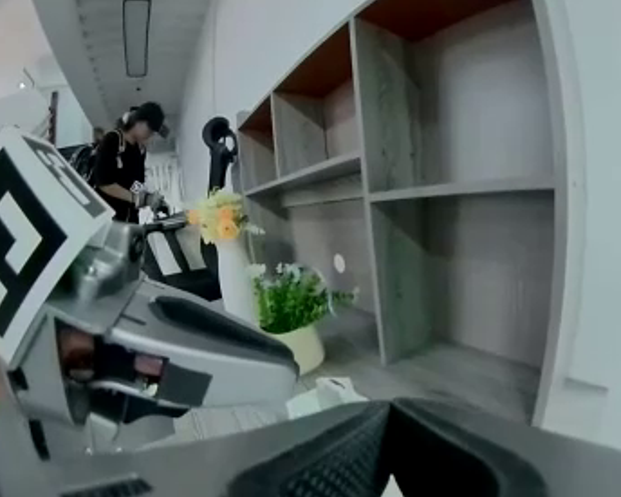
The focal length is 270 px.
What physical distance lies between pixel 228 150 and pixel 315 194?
661 mm

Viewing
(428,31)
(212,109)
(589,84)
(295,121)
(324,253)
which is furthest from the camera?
(212,109)

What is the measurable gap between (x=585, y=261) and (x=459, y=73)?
32.3 centimetres

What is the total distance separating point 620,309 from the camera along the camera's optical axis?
7.23 inches

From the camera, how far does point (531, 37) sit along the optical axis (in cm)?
22.4

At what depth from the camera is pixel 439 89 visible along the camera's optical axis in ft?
1.20

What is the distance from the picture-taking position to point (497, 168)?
0.31 m

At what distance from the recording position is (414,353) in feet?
1.39

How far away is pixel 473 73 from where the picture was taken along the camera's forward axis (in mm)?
309

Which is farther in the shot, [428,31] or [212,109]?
[212,109]

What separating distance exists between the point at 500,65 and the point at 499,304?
0.35m

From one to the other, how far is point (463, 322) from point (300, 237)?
59.2 centimetres

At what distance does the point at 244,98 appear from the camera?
1171 mm

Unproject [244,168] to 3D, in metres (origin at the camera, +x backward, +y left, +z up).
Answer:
(-0.890, 0.216, 0.253)

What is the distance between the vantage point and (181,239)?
1572 mm

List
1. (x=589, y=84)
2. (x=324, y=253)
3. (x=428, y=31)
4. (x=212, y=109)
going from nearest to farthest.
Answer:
(x=589, y=84) < (x=428, y=31) < (x=324, y=253) < (x=212, y=109)

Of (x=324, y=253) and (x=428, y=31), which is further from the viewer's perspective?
(x=324, y=253)

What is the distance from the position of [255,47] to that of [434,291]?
3.787 feet

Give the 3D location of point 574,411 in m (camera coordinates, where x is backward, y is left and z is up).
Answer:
(-0.198, -0.310, -0.204)

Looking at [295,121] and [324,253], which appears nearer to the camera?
[295,121]

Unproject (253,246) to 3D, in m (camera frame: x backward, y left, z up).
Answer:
(-0.955, 0.194, 0.007)

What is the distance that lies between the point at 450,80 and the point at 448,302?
0.37 metres

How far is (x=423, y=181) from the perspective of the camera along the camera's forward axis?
16.58 inches
